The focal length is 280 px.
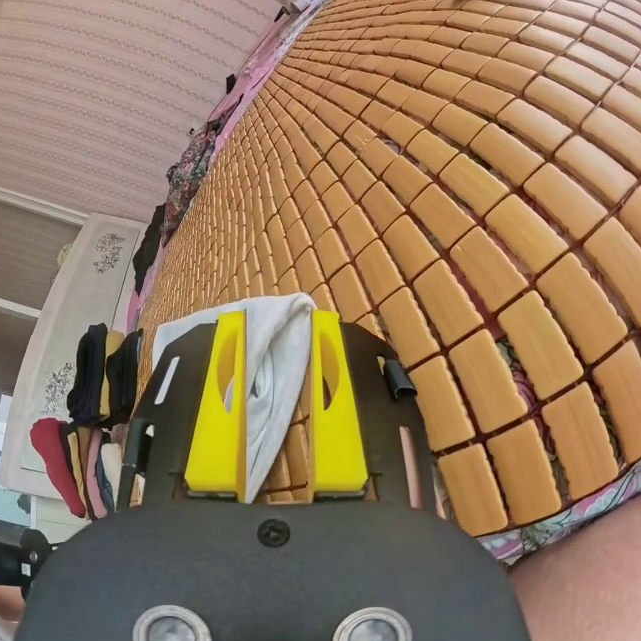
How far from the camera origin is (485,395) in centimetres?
10.8

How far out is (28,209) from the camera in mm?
1311

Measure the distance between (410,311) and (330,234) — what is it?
9.7cm

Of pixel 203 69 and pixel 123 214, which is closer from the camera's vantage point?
pixel 203 69

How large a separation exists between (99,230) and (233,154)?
1768mm

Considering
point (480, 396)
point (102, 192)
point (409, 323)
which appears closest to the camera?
point (480, 396)

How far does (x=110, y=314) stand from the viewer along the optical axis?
1340 mm

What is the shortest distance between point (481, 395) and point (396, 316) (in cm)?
6.0

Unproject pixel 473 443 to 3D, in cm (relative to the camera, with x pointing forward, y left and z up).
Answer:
(10.6, -6.6, -5.1)

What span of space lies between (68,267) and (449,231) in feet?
6.687

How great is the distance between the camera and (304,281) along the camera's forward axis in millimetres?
220

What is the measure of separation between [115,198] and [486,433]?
2414 mm

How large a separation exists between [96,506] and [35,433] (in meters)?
0.335

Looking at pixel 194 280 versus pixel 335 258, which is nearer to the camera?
pixel 335 258

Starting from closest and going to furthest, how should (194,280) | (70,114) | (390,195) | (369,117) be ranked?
(390,195) → (369,117) → (194,280) → (70,114)

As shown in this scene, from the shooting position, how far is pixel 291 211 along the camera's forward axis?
26.3 cm

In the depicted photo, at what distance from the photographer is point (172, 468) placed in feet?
0.186

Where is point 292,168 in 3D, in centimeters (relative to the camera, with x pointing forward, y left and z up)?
(28.7, 2.7, 17.0)

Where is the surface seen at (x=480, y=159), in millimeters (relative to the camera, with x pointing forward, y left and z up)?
(128, -91, 85)

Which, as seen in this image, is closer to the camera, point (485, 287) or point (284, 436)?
point (485, 287)

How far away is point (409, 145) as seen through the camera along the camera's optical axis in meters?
0.168

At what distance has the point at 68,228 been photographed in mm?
1539

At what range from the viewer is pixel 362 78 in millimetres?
227
